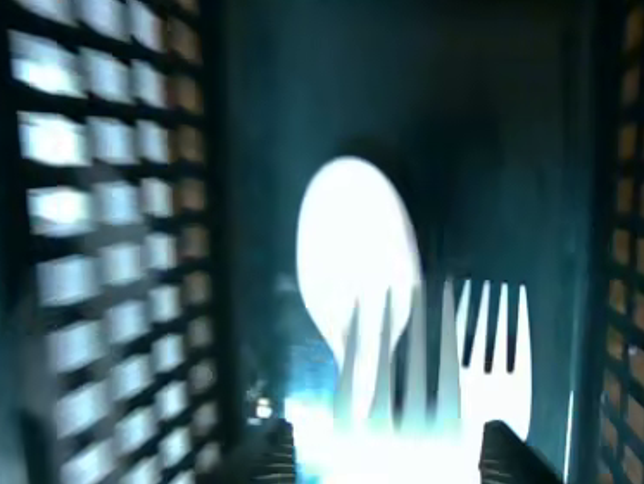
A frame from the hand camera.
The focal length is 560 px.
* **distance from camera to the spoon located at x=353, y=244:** 6 in
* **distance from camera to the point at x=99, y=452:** 5 in
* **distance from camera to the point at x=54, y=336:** 4 in
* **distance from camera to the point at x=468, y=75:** 6 in
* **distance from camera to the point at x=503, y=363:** 6 in
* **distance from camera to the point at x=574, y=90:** 6 in
